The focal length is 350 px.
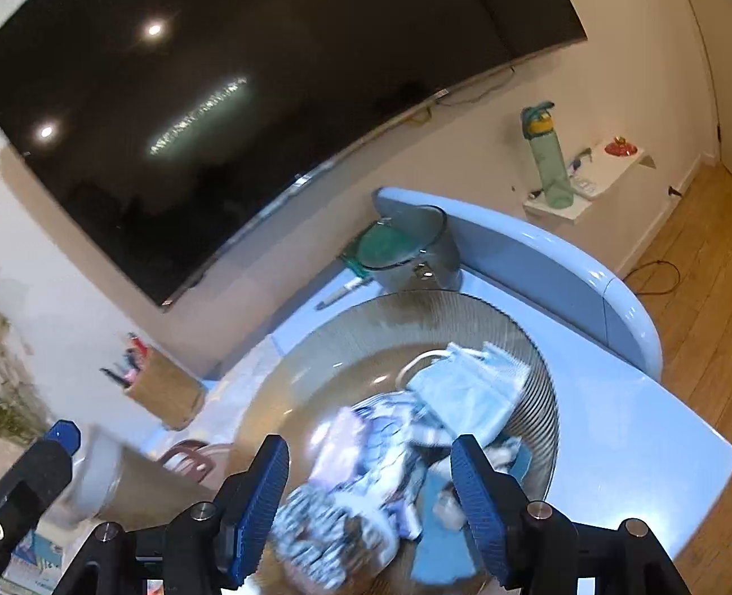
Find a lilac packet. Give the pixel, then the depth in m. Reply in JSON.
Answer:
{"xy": [340, 444], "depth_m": 0.289}

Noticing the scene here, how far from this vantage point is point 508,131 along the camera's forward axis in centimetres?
63.7

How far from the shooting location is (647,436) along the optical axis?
0.574 ft

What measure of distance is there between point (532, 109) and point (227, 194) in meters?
0.57

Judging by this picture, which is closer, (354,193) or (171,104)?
(171,104)

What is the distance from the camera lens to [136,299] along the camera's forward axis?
46.9 cm

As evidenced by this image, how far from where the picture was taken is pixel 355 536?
0.557ft

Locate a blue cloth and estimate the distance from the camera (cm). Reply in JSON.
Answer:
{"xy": [435, 562], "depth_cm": 17.5}

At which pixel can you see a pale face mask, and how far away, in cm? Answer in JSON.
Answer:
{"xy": [469, 398], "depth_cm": 22.7}

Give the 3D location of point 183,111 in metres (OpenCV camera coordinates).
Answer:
(-0.211, -0.230, 0.330)

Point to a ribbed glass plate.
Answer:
(419, 314)

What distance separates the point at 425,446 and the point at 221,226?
1.127ft

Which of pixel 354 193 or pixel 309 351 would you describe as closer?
pixel 309 351

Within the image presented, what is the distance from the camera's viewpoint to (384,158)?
0.56 metres

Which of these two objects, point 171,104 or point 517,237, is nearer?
point 517,237

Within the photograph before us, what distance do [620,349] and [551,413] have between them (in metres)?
0.12

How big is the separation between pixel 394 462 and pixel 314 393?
141 mm

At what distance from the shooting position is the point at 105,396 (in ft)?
1.60

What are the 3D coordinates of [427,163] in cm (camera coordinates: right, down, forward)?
(11.1, -24.8, 59.6)

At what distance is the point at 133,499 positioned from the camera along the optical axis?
0.17 m

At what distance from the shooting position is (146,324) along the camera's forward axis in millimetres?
489
